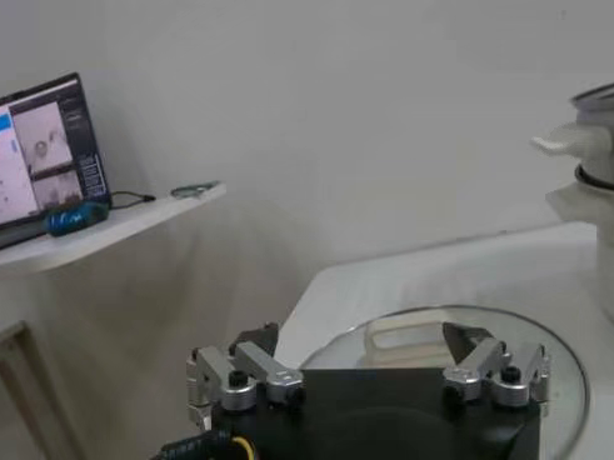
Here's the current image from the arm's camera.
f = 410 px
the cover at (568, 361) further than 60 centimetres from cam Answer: no
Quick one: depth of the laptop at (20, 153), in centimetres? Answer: 84.1 centimetres, roughly.
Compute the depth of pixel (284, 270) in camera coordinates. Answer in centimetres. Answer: Around 84.6 centimetres.
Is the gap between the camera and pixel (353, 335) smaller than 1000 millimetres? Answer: yes
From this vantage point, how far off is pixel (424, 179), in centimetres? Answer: Pixel (424, 179) sits about 71.0 centimetres away.
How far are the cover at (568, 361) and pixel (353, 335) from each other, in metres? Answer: Around 0.242 metres, point to point.
